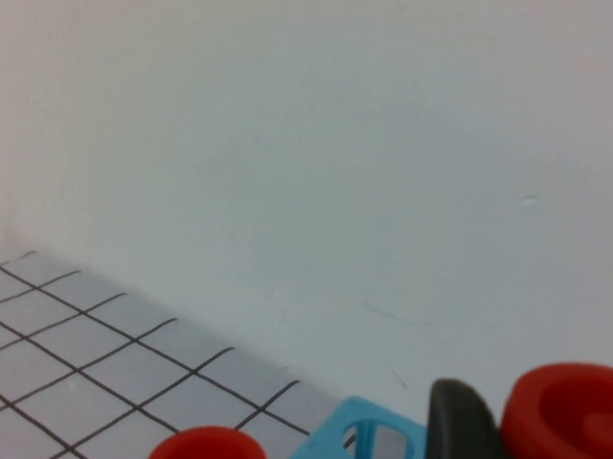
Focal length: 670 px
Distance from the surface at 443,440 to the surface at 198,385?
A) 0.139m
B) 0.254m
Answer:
B)
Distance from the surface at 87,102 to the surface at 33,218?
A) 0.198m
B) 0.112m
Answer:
B)
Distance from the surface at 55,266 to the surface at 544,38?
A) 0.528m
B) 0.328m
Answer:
B)
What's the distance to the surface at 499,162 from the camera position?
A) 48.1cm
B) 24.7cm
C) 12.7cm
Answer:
B)
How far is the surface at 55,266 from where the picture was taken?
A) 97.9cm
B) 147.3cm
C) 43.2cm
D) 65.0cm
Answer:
C)
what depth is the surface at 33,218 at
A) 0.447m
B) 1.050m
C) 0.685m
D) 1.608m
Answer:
A)
